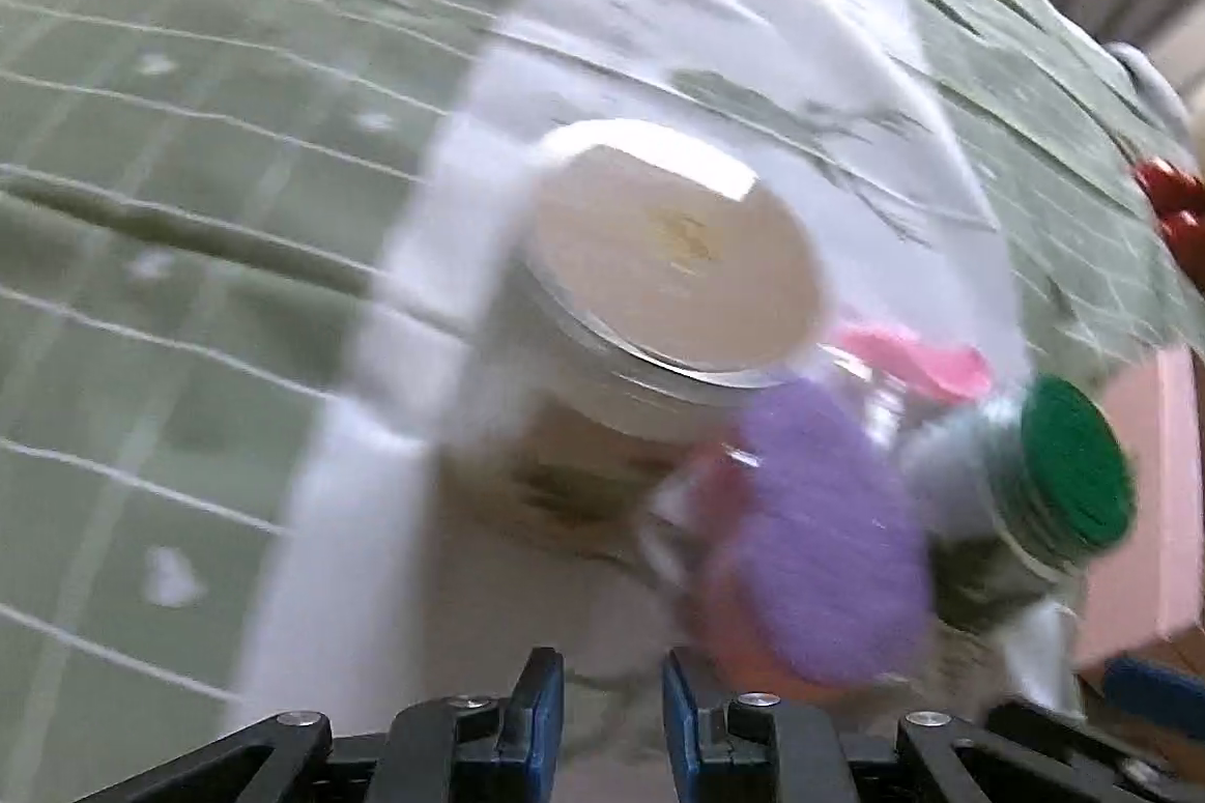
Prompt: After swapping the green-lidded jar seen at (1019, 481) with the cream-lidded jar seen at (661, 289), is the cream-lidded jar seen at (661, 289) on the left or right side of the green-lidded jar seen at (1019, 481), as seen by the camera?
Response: right

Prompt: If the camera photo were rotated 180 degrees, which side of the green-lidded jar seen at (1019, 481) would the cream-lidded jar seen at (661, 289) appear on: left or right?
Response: right

